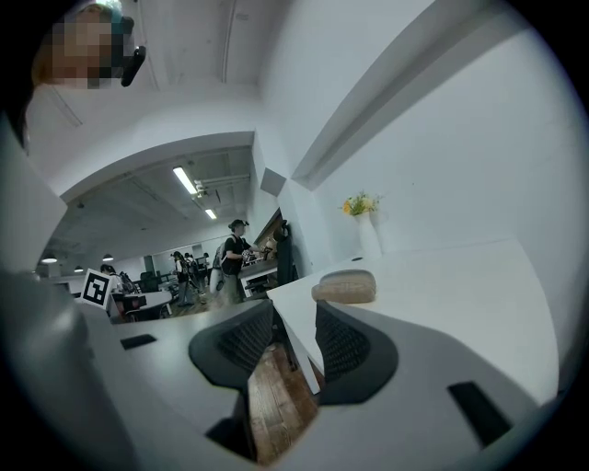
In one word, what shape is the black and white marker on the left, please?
Square
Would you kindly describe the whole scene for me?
This is a wide fisheye view of a bright indoor workspace with white walls, seen from behind a gripper with two dark, textured jaws. A white table on the right holds a beige object and a white vase of yellow and orange flowers. In the background, several people are standing in a larger room with tables and ceiling lights.
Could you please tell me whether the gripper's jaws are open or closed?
The gripper's two dark jaws are open, with a gap between them.
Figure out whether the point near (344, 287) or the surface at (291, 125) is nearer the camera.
the point near (344, 287)
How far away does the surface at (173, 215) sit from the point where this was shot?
4.1 metres
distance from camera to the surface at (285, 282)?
1.1 metres
